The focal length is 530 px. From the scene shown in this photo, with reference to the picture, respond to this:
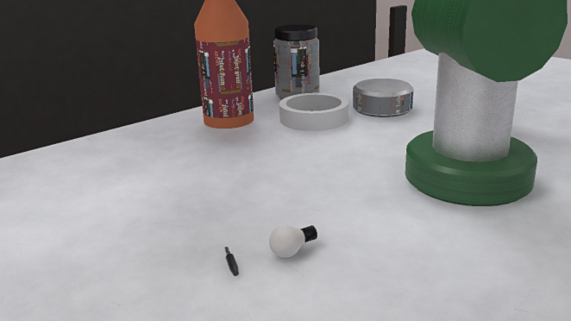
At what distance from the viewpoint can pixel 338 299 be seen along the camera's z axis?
376mm

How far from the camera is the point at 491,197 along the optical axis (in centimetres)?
48.3

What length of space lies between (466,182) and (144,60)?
670 mm

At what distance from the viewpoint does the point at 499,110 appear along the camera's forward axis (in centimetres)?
48.0

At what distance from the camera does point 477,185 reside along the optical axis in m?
0.480

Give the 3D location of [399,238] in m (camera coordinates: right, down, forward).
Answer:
(0.095, 0.065, 0.446)

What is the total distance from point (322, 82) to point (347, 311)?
1.964 ft

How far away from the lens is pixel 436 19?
0.469 m

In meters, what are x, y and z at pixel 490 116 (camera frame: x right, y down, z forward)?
(0.185, -0.039, 0.481)

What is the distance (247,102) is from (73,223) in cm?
30.0

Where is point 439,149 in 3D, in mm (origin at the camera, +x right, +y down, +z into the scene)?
(150, -11, 519)

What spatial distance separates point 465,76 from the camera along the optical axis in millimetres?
473

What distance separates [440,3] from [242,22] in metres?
0.285

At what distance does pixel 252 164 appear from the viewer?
600mm

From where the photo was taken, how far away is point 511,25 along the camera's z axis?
43.4 cm

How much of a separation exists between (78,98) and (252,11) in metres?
0.393

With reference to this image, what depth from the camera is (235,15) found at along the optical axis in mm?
670
